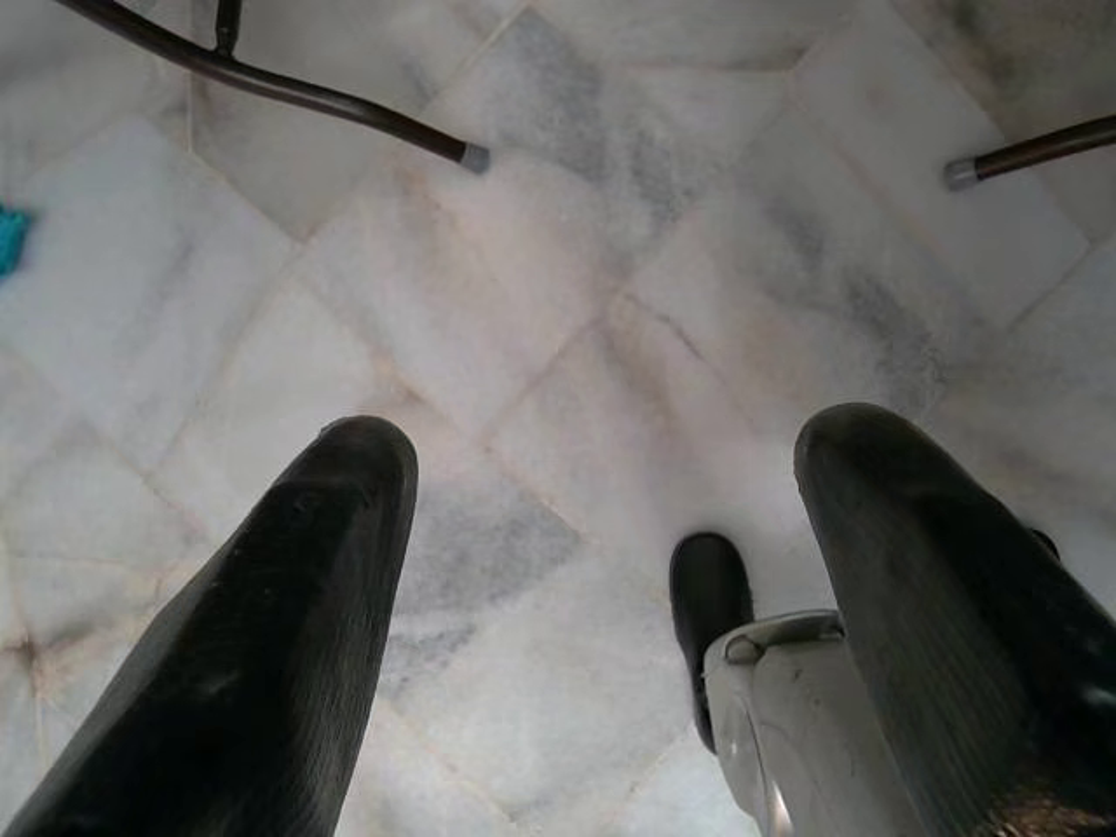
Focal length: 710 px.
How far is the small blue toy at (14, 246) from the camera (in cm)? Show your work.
Real span: about 5.9 cm
Opposite edges: (14, 211), (14, 269)
Span in the image = 269 - 211 = 58 px
Distance = focal length * real span / span in the image = 710 * 5.9 / 58 = 72.2 cm
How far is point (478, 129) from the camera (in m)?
0.692
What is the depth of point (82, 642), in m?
0.702
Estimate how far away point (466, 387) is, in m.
0.673
